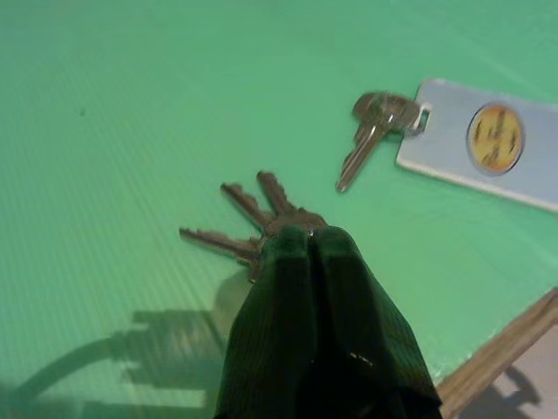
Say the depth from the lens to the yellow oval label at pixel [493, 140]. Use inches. 5.9 inches
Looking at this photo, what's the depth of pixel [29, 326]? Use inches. 5.0 inches
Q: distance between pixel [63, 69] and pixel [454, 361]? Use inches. 9.3 inches
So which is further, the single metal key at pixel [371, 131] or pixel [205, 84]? pixel [205, 84]
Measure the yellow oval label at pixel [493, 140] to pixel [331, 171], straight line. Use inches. 2.8 inches
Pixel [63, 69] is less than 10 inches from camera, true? yes
